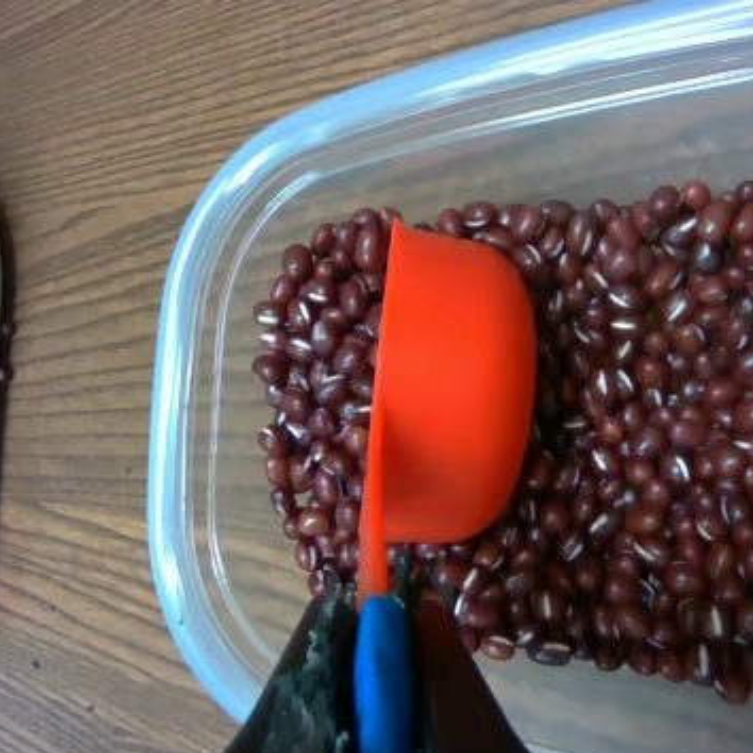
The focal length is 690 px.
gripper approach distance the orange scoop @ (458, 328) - 0.038 m
